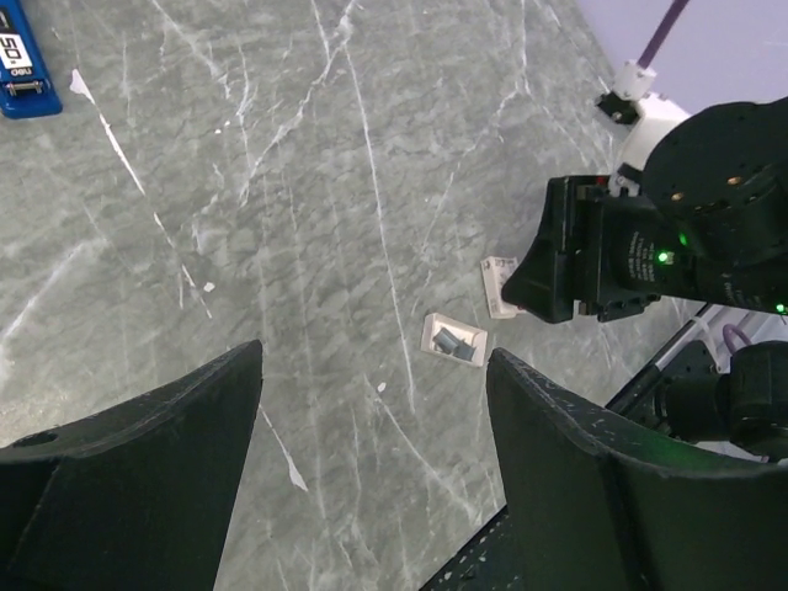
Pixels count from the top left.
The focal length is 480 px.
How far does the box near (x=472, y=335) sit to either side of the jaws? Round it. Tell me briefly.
3 inches right, roughly.

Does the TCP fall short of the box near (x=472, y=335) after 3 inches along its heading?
yep

